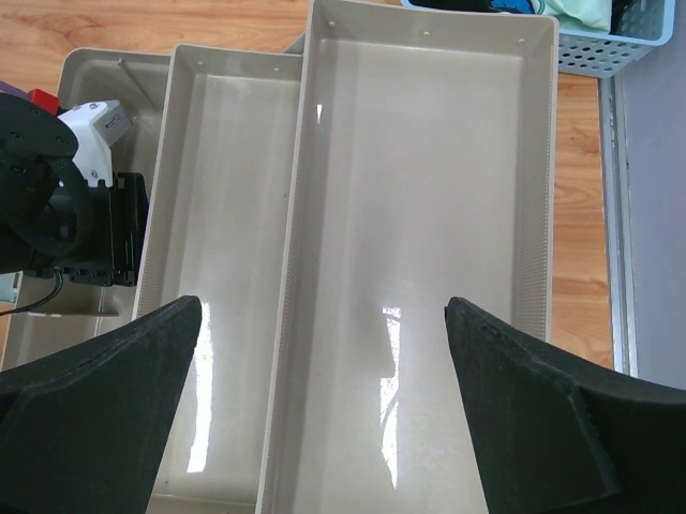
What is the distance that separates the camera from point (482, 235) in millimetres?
300

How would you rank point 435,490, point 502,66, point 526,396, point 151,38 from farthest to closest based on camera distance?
point 151,38 → point 502,66 → point 435,490 → point 526,396

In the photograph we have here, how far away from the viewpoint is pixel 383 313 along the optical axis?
29.1cm

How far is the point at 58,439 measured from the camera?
0.075 meters

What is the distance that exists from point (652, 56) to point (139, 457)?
2.167 feet

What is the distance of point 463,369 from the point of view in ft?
0.432

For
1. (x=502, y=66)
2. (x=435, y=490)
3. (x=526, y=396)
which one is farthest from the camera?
(x=502, y=66)

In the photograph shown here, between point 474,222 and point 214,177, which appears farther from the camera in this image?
point 214,177

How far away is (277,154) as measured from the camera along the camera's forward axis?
0.376 meters

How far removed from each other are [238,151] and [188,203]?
2.56 inches

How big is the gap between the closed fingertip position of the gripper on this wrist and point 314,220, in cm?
15.1

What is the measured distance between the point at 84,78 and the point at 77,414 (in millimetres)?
459

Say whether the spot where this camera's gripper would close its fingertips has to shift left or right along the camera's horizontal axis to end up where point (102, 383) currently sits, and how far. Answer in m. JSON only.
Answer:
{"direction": "left", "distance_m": 0.045}

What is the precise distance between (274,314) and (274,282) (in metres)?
0.027

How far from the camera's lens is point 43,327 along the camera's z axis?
15.85 inches

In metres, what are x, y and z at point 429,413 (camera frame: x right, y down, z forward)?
(0.060, 0.108, 0.281)

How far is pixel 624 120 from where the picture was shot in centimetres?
54.5

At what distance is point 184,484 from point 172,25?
1.740 feet

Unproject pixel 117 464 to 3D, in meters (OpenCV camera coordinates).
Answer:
(-0.051, 0.049, 0.095)

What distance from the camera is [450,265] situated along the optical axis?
296 mm

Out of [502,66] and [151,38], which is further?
[151,38]

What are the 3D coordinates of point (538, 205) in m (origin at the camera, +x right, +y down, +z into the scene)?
(0.132, -0.033, 0.275)

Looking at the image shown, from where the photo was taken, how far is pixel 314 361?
0.936 feet

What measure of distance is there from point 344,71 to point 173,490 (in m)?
0.360

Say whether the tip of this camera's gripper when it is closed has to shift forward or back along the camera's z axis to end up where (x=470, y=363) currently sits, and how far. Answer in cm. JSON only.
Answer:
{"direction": "back", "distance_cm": 2.4}

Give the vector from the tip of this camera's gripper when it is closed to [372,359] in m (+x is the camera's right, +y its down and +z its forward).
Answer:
(0.029, 0.052, 0.137)
